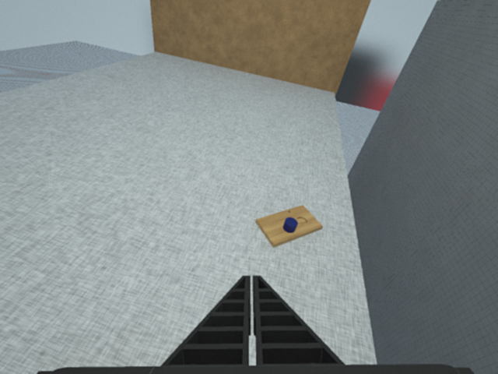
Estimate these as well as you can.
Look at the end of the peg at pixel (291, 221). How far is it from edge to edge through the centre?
3 cm
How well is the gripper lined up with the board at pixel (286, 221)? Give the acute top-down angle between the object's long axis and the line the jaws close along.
28 deg
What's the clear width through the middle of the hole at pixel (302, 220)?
2 cm
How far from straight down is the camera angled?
51 deg
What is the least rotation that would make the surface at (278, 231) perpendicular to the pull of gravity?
0 deg
